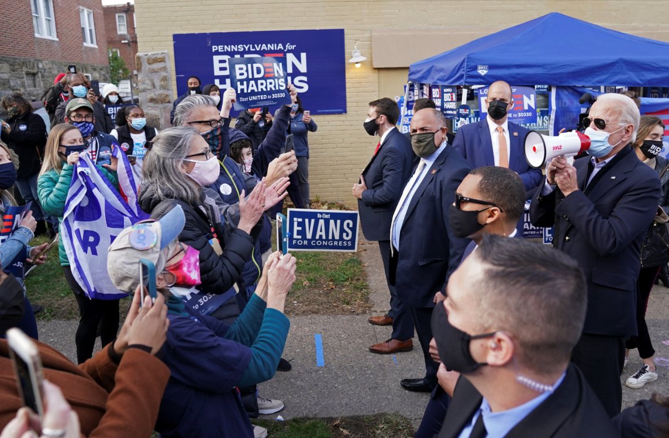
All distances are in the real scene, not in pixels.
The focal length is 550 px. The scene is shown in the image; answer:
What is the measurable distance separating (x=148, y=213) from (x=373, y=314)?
336 centimetres

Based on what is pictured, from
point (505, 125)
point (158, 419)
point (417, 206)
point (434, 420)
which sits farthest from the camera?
point (505, 125)

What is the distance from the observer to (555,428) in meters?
1.41

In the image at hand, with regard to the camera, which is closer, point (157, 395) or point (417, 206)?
point (157, 395)

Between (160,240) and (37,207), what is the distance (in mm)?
8639

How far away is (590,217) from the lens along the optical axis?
2.97 meters

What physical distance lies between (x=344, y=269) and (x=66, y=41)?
86.4 ft

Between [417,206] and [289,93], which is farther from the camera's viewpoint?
[289,93]

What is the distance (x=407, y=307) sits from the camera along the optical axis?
4954 mm

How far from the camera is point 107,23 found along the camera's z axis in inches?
1943

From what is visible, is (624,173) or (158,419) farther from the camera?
(624,173)

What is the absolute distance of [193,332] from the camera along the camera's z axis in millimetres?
2084

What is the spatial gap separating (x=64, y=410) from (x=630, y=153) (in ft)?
10.3

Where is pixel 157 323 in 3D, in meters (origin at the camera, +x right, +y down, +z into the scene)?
(-0.59, 0.35, 1.81)

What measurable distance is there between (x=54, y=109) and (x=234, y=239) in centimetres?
823

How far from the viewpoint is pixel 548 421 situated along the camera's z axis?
143cm

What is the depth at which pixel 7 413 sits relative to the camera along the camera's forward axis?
1465 mm

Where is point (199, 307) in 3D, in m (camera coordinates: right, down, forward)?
(-0.73, 0.48, 2.94)

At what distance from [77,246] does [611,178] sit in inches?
142

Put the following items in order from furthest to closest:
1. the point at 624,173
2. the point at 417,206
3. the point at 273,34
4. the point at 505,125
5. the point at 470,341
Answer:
the point at 273,34 → the point at 505,125 → the point at 417,206 → the point at 624,173 → the point at 470,341

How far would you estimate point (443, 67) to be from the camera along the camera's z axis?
7343mm

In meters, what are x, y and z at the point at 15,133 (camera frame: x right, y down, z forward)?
(-5.12, -1.37, 8.75)

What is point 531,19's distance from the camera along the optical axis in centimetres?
1064
